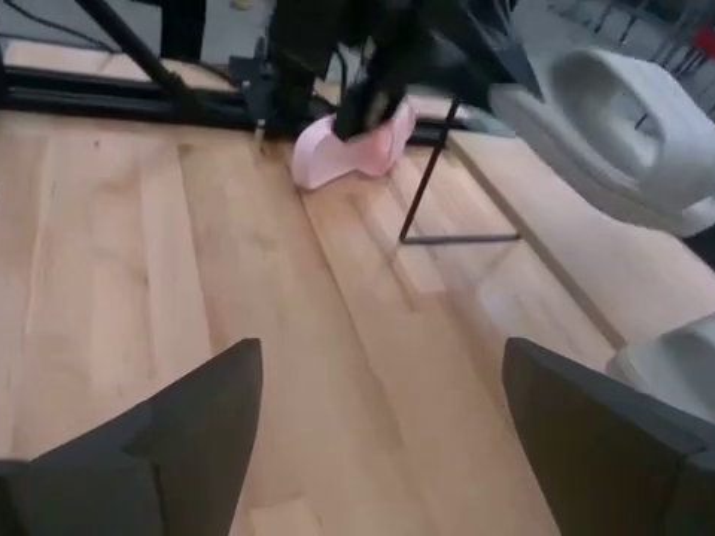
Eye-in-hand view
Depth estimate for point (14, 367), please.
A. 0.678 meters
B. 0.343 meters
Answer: B. 0.343 meters
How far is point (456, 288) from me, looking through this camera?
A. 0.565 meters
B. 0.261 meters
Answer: A. 0.565 meters
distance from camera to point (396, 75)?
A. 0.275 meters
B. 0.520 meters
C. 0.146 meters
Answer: A. 0.275 meters
